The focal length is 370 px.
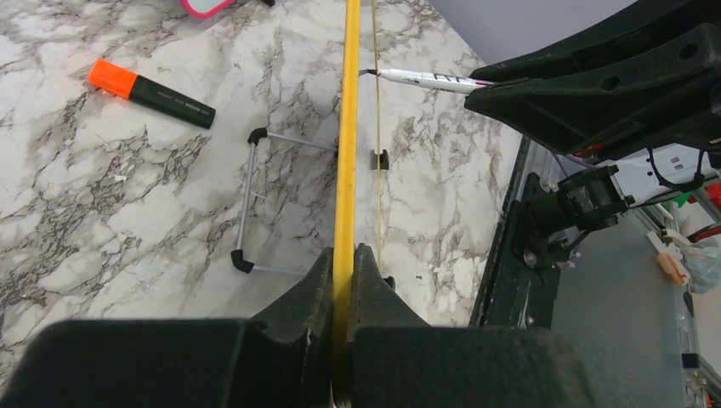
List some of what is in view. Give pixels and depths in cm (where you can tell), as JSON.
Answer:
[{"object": "wire stand", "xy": [247, 187]}, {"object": "orange-capped black marker", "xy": [151, 92], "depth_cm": 33.3}]

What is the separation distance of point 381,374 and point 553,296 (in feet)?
2.09

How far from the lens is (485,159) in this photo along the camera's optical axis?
623mm

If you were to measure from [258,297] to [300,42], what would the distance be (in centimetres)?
33.8

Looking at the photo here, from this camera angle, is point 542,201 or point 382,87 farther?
point 542,201

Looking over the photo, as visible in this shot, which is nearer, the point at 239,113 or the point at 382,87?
the point at 239,113

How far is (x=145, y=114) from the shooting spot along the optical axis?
34.2 centimetres

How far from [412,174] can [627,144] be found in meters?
0.30

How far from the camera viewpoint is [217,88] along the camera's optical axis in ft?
1.29

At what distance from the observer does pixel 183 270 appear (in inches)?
12.33

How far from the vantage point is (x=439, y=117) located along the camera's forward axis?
0.59 meters

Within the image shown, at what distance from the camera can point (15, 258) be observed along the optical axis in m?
0.26

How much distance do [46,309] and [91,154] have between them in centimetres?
12.7

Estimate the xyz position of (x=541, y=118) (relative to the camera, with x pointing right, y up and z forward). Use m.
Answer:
(0.114, 0.058, 0.235)

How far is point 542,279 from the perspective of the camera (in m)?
0.58

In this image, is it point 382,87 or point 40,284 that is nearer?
point 40,284

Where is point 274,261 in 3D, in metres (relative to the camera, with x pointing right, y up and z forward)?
(-0.088, -0.052, 0.358)

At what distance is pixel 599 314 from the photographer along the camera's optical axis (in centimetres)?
63.5
